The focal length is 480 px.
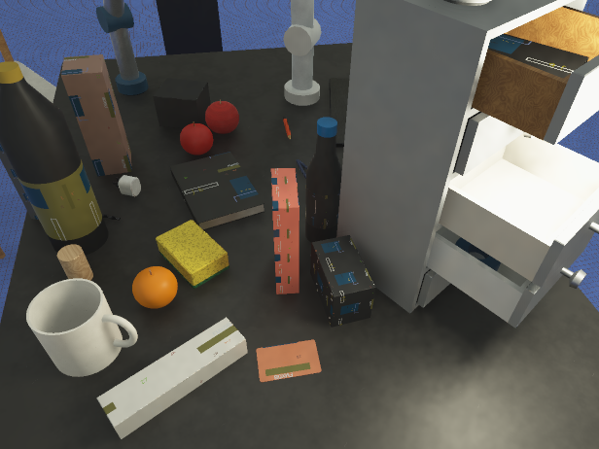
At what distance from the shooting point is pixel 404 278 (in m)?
0.706

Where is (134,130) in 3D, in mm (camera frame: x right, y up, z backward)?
(-367, 210, -1105)

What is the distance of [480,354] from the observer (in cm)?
68.2

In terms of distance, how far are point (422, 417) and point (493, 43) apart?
0.484m

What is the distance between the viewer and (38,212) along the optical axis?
76.4 cm

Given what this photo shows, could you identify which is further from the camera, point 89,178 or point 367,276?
point 89,178

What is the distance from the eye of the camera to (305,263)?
81.3 cm

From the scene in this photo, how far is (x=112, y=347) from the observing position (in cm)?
67.0

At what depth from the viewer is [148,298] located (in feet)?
2.330

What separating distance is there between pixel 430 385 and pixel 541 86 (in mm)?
416

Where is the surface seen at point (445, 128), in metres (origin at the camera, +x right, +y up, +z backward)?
(0.164, 0.107, -0.522)

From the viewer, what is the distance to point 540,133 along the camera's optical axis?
457 millimetres

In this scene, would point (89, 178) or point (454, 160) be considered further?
point (89, 178)

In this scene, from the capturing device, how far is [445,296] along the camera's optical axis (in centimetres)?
76.0

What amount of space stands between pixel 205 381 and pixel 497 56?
0.533 m

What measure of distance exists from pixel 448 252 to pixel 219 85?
856 millimetres

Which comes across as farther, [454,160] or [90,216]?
[90,216]
